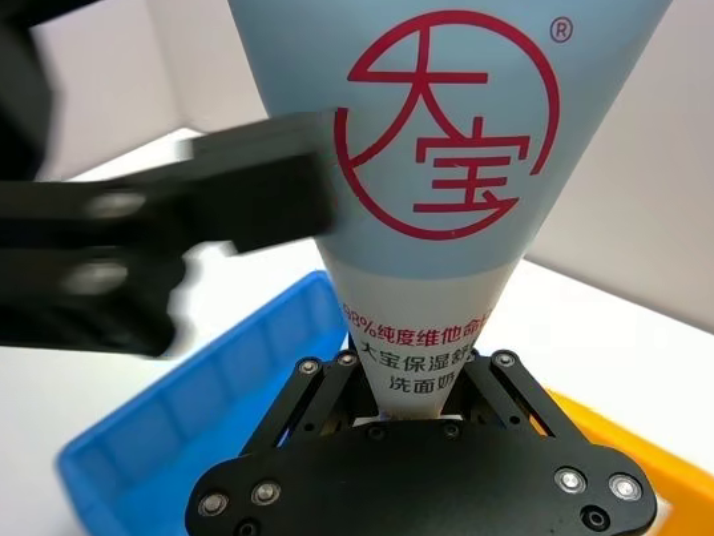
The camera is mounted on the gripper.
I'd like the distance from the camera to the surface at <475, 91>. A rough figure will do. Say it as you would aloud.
Three inches

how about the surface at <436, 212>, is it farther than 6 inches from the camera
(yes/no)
No

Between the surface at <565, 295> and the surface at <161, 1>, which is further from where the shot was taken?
The surface at <161, 1>

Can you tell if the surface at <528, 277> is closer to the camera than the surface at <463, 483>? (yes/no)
No

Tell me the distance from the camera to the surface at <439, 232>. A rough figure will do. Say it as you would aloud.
Four inches

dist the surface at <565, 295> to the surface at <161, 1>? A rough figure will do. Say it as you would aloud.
Twenty-six inches

